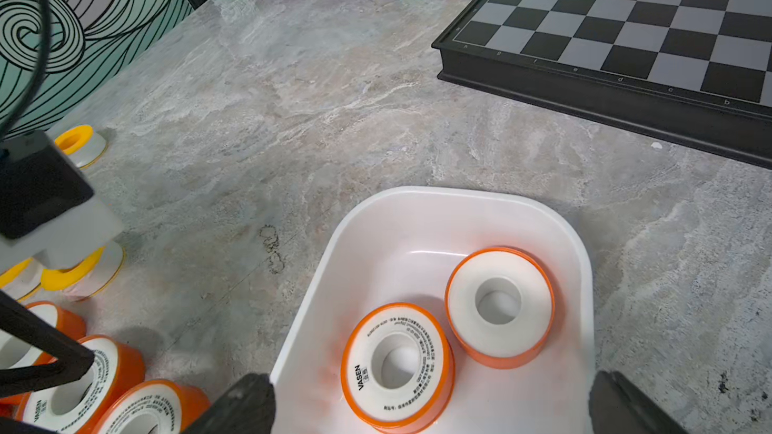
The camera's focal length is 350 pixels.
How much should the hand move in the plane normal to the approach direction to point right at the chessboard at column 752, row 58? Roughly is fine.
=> right: 11 in, up: 2 in
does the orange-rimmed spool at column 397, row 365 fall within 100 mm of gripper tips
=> no
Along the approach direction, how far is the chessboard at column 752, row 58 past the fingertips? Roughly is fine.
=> about 10 in
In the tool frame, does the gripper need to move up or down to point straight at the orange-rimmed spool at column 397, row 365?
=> down
